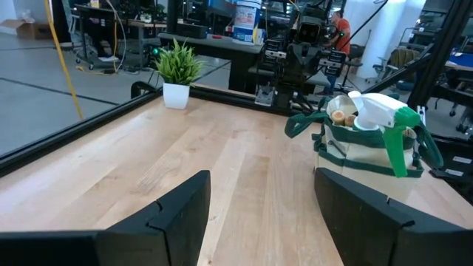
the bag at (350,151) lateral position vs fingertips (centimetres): 12.3 right
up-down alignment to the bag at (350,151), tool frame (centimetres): 5.9 down
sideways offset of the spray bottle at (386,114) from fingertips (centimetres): 13.3 right
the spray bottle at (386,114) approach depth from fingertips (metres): 0.126
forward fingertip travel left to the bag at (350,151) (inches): 6.5
